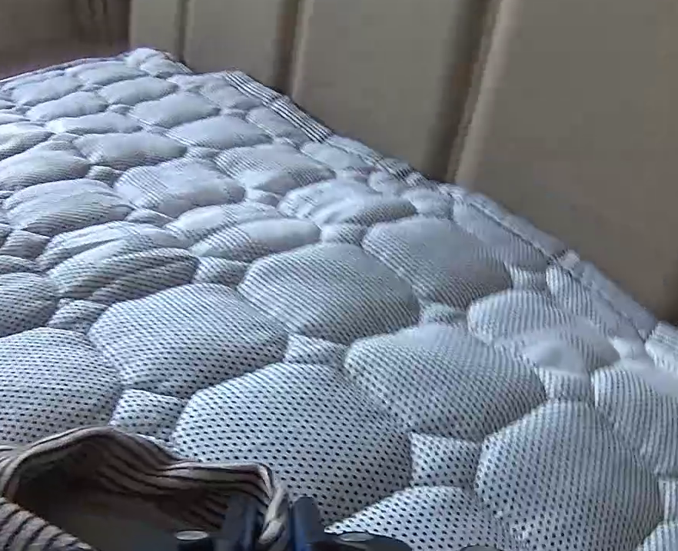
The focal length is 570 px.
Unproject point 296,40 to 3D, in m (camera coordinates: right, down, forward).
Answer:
(-0.032, -0.208, 0.475)

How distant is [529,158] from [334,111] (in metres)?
0.18

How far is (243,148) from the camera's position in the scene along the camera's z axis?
1.304ft

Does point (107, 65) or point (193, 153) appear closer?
point (193, 153)

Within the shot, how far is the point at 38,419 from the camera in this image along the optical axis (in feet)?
0.59

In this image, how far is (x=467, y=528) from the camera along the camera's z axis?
0.558 feet

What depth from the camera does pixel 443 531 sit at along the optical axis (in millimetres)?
168

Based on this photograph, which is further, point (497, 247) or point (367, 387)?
point (497, 247)

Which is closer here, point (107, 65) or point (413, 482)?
point (413, 482)

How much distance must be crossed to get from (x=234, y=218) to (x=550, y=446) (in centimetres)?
19.7

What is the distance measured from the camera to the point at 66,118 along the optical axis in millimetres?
423

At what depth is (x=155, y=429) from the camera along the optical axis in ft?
0.61

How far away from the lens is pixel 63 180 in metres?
0.34

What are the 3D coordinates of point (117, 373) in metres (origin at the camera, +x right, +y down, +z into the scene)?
(-0.085, 0.036, 0.208)

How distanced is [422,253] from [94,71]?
1.438ft

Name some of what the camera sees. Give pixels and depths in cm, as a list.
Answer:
- quilted bed (186, 284): 25.8 cm

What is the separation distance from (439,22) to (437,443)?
0.29 metres

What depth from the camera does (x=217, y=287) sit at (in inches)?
10.18
